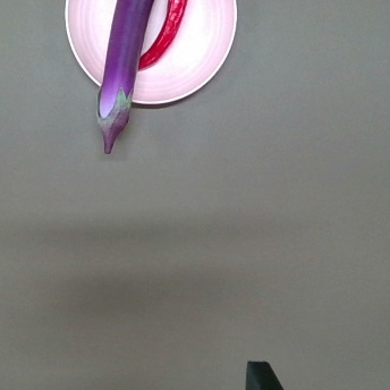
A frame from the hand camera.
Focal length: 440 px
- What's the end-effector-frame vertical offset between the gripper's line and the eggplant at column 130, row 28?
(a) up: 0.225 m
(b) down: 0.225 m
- (a)
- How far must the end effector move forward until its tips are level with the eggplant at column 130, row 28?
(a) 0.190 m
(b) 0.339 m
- (b)
